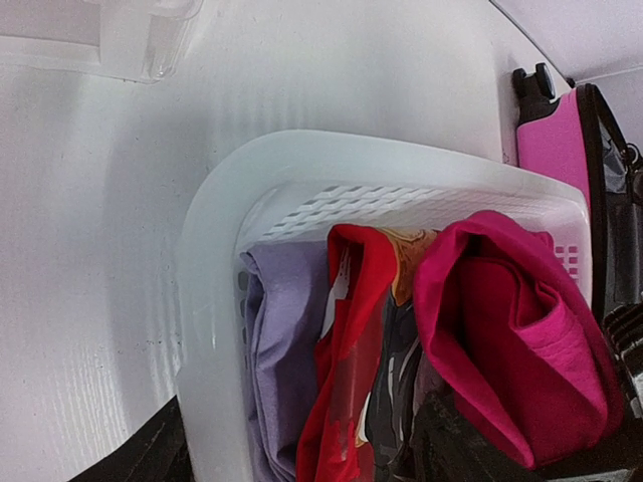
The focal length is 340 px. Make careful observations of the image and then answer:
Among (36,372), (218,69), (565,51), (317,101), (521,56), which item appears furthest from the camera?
(565,51)

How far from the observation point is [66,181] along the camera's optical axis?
0.142 metres

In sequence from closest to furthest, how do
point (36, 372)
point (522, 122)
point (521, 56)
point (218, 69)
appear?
point (36, 372) < point (218, 69) < point (522, 122) < point (521, 56)

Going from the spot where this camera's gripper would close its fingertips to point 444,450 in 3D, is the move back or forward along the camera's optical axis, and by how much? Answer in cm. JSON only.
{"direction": "back", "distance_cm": 2.2}

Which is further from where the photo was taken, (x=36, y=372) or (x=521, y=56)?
(x=521, y=56)

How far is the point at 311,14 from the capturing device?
8.80 inches

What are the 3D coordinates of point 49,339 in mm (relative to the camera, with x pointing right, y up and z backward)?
(-134, -53, -134)

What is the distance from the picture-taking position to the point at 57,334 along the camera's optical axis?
0.136 meters

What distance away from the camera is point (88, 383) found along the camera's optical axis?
0.467 feet

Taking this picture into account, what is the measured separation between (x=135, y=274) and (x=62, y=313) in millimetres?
45

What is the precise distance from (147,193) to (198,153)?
3.6cm

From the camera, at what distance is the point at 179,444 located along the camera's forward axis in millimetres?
73

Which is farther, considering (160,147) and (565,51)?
(565,51)

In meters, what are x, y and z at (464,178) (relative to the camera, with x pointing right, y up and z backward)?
(0.069, 0.026, -0.144)

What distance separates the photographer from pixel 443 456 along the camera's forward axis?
0.074 m

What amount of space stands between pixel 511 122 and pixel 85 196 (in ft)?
1.497

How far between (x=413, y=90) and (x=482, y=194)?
0.157 m

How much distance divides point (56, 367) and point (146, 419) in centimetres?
5.7

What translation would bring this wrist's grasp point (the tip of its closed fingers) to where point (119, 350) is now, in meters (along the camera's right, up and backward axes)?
(-0.100, -0.007, -0.060)

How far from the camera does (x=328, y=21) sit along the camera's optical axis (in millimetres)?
230

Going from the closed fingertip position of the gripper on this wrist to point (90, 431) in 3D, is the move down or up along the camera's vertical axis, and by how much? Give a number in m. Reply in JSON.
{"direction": "down", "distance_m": 0.054}

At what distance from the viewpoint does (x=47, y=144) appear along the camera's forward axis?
0.447 ft

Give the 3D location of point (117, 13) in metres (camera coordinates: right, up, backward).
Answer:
(-0.078, 0.089, -0.101)

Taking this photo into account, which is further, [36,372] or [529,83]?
[529,83]

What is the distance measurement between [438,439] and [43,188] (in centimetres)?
19.6

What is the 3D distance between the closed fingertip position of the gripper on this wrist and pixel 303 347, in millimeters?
63

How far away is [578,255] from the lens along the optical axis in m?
0.248
